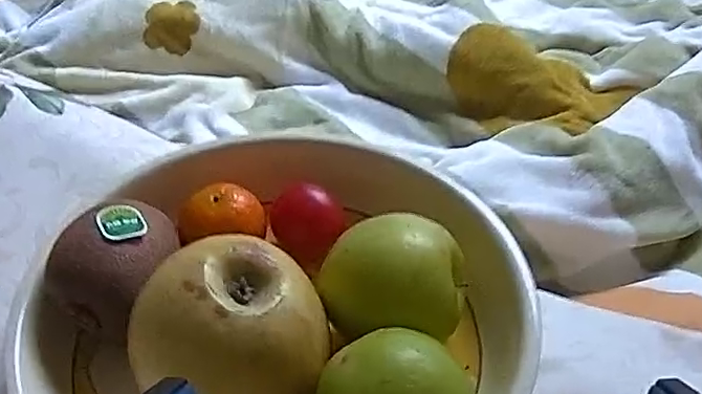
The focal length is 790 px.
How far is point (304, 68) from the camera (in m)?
0.741
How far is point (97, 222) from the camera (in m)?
0.276
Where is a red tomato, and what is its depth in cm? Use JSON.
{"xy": [309, 219], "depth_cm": 31.6}
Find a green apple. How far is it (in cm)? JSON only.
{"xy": [396, 266], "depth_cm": 26.5}
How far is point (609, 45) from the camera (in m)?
0.812
